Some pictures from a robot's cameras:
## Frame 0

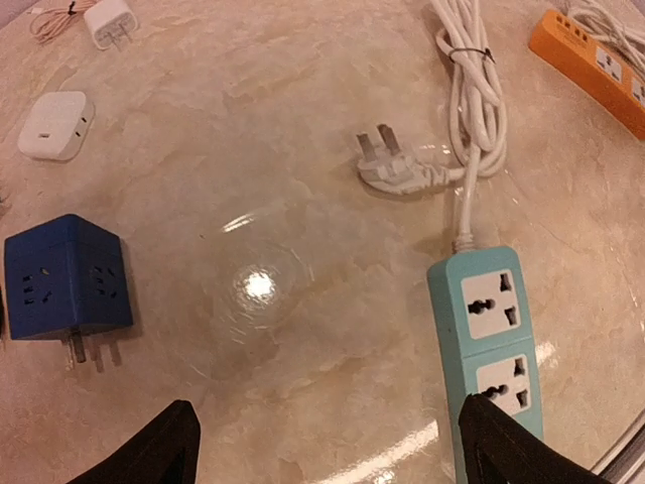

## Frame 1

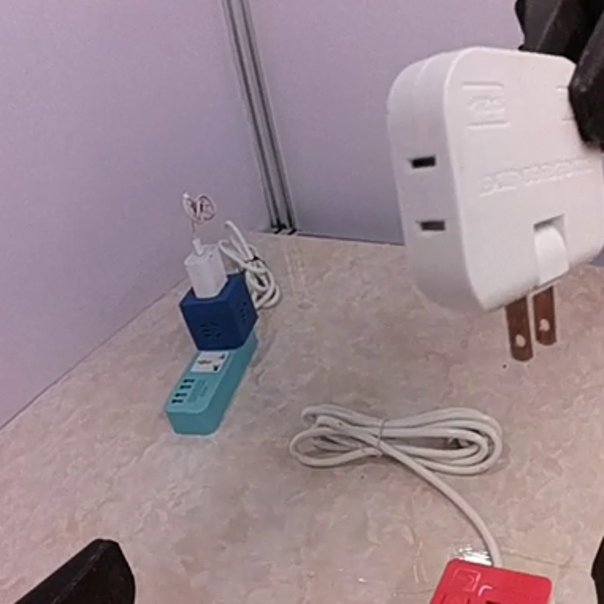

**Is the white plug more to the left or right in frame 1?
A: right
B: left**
A

